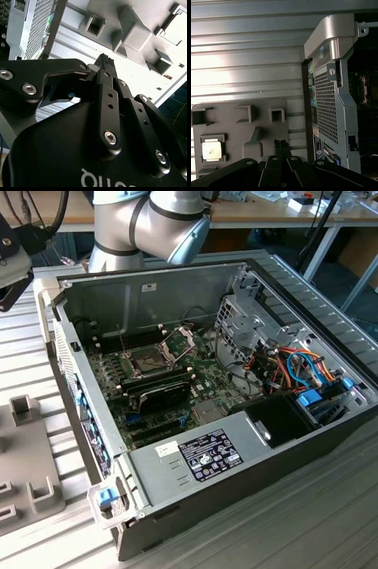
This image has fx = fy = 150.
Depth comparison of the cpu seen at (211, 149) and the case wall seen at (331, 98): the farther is the cpu.
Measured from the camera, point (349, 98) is 211 mm away.
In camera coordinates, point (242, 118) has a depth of 349 mm.
